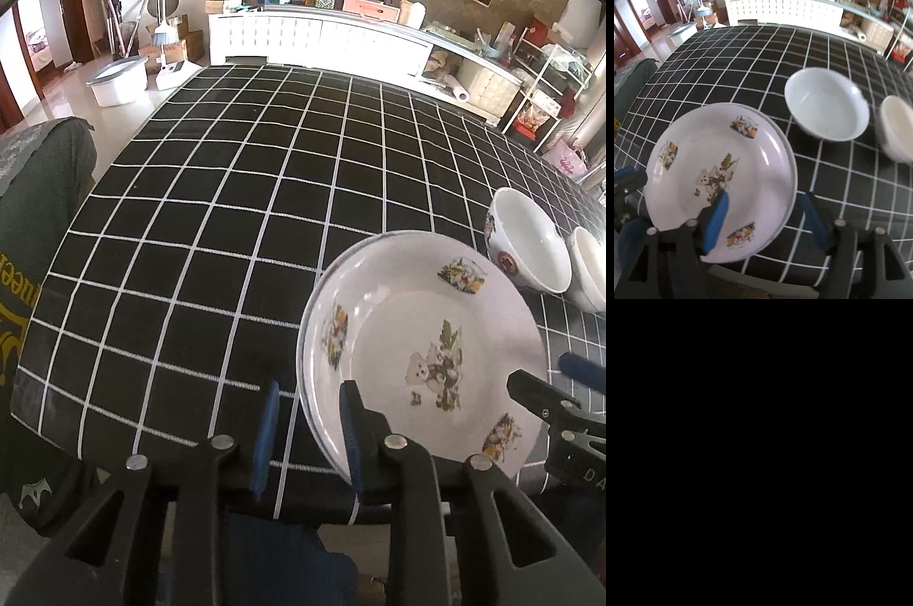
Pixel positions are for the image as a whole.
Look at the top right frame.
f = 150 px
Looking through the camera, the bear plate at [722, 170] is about 17.0 cm away.
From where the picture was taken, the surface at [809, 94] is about 19.6 cm away.
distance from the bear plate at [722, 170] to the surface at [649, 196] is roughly 10.8 cm
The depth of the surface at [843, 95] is 18.5 cm.
